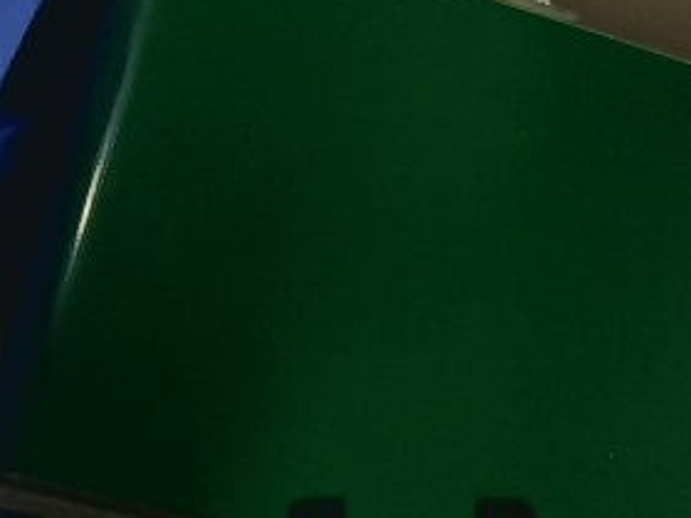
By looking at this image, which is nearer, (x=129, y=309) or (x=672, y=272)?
(x=129, y=309)

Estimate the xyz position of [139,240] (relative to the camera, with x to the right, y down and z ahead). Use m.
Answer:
(-0.051, -0.005, 0.285)

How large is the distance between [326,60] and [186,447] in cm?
10.5

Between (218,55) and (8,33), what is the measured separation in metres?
0.068

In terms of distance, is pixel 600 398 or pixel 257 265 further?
pixel 600 398

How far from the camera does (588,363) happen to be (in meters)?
0.313

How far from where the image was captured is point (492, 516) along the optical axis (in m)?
0.154

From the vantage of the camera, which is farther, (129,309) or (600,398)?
(600,398)

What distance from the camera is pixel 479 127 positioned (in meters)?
0.296

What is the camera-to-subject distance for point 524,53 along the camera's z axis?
295 mm

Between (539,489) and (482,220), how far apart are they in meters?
0.075

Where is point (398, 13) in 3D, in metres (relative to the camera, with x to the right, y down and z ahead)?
(0.013, -0.062, 0.287)

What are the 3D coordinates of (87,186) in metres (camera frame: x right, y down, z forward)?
(-0.064, -0.018, 0.281)

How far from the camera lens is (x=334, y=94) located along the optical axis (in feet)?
0.945

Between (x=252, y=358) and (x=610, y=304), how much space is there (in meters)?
0.097

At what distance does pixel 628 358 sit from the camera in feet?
1.033

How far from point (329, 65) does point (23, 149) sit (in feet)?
0.357

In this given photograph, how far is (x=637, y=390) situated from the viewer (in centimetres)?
31.7

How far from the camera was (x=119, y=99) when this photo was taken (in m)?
0.279

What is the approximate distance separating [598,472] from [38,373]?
0.496 ft

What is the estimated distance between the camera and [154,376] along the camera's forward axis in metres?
0.290
